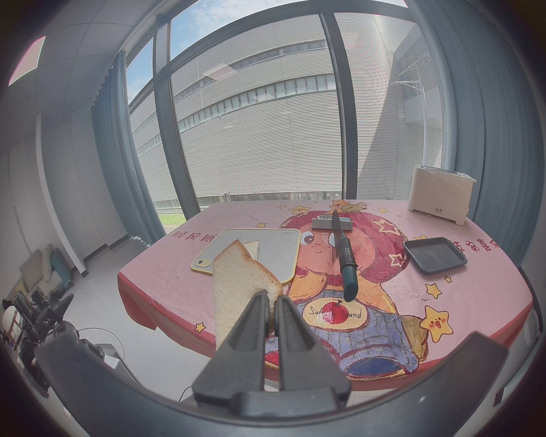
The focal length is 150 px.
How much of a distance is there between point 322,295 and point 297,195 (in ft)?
3.053

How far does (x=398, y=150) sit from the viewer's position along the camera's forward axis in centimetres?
70.0

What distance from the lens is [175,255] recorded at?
389mm

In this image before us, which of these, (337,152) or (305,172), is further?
(305,172)

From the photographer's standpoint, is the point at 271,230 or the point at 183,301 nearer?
the point at 183,301

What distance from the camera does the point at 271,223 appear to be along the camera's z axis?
0.495m

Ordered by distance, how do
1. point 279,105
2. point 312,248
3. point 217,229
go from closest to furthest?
point 312,248
point 217,229
point 279,105

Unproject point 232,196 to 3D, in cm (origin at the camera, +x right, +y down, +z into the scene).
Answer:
(-36.3, -20.3, 130.5)

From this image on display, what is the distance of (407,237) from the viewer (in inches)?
12.02

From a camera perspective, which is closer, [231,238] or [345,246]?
[345,246]

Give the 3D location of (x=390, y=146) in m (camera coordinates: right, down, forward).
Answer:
(0.734, -0.450, 0.715)

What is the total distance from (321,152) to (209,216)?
2.597ft

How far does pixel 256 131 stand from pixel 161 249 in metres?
0.947

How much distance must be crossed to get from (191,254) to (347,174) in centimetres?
84.5

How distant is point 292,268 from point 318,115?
94.6 cm

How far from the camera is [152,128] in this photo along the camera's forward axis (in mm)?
1184

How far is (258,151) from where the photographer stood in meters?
1.041

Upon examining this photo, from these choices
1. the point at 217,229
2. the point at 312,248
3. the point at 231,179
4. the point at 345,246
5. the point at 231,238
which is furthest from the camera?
the point at 231,179

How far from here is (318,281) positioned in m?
0.254

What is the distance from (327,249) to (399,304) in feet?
0.623

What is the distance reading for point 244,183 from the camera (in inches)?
47.43

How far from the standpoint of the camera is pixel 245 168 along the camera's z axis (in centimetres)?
113.5

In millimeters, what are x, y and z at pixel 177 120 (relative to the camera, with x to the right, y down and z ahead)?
(-914, -945, 1104)
